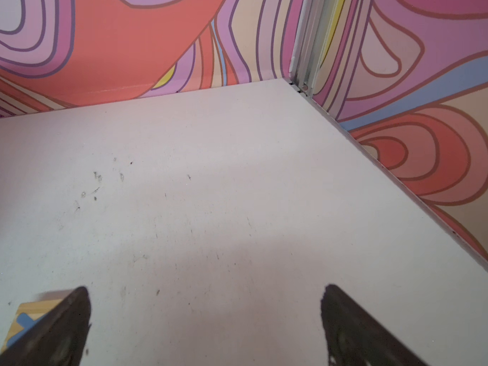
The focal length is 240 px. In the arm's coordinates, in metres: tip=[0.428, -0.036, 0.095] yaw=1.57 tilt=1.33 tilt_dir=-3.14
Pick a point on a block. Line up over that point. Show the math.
Block: pixel (31, 311)
Going straight down, the gripper lands at: (212, 360)
Gap right in the picture ~ -0.121 m
Gap up in the picture ~ 0.021 m
Picture right, in the arm's axes = (cos(yaw), sin(yaw)) = (cos(1.57), sin(1.57)) = (0.001, 1.000)
Picture up, in the arm's axes = (-sin(yaw), cos(yaw)) = (-1.000, 0.001)
Move = gap right * picture right + gap up * picture up = -0.121 * (0.001, 1.000) + 0.021 * (-1.000, 0.001) = (-0.021, -0.121) m
Target = tip + move = (0.428, -0.036) + (-0.021, -0.121) = (0.407, -0.157) m
Length of the move = sqrt((-0.021)**2 + (-0.121)**2) = 0.123 m
Lined up already (within 0.02 m)? 0.123 >= 0.02, so no
